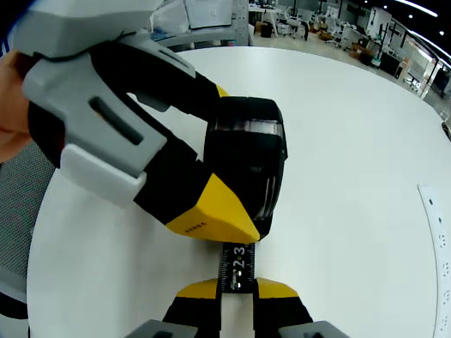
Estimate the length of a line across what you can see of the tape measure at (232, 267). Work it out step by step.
True span ≈ 2.2 cm
Edge pixels: (220, 267), (254, 268)
Apparent span = sqrt((254 - 220)^2 + (268 - 267)^2) = 34 px
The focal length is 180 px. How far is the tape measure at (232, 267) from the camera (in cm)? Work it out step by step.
Depth = focal length * true span / apparent span = 180 * 2.2 / 34 = 11.6 cm
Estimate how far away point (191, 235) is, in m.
0.080
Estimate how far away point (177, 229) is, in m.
0.077
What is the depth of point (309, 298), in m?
0.118
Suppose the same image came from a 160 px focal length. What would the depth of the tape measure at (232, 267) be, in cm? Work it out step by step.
Depth = focal length * true span / apparent span = 160 * 2.2 / 34 = 10.4 cm
